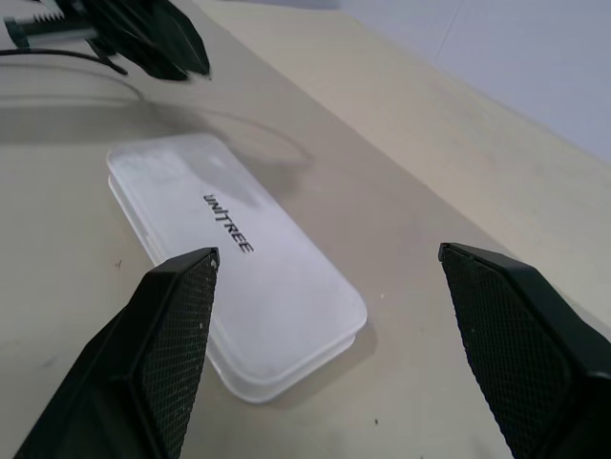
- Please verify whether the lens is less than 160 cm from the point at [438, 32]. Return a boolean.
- true
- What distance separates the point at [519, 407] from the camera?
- Approximately 6.7 cm.
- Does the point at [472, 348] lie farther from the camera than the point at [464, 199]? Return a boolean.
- false
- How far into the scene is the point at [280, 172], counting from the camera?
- Its depth is about 32.7 cm.
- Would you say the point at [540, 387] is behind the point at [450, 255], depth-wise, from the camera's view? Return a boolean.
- false
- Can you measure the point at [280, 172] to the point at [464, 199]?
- Approximately 20.9 cm.
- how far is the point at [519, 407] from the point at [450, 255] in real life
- Roughly 3.9 cm in a straight line.
